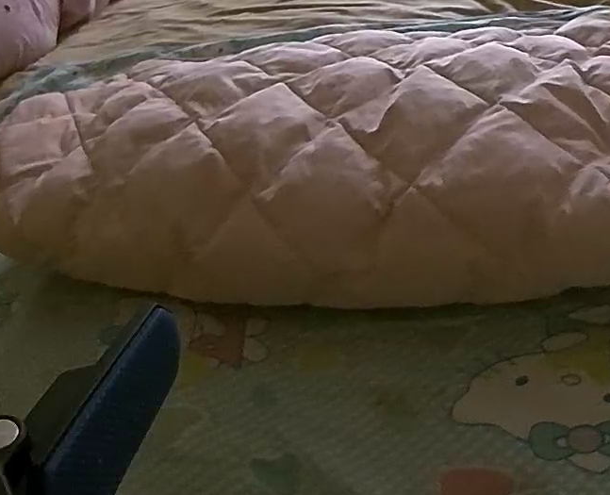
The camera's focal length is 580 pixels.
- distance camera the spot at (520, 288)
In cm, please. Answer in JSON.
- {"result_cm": 30}
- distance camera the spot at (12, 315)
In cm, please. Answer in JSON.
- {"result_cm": 42}
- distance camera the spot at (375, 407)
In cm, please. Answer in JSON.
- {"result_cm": 30}
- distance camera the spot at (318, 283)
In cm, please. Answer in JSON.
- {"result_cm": 33}
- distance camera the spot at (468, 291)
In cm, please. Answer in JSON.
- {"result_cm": 31}
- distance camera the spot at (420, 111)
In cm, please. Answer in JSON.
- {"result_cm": 33}
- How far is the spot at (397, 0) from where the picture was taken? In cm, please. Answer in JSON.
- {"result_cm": 82}
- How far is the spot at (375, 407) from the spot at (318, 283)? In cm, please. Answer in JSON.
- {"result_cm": 8}
